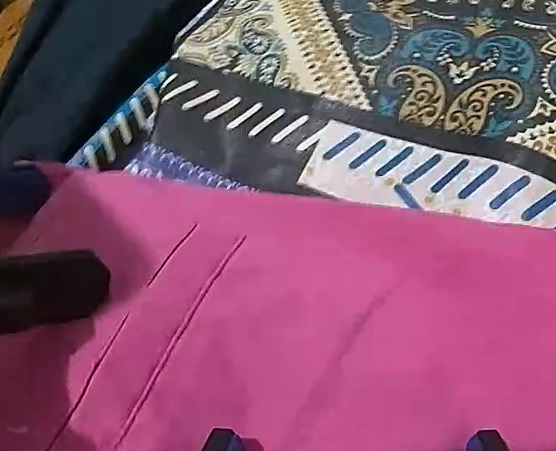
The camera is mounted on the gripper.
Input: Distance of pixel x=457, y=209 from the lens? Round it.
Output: about 6 inches
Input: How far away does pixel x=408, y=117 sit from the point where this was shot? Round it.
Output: about 7 inches
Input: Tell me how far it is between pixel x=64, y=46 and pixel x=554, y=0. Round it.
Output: about 11 inches
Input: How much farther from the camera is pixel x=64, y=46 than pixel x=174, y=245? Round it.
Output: about 6 inches
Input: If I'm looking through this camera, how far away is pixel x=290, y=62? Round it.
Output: about 8 inches
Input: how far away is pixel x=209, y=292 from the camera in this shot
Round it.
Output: about 5 inches
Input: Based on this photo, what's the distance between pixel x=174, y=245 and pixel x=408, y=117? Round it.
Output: about 3 inches
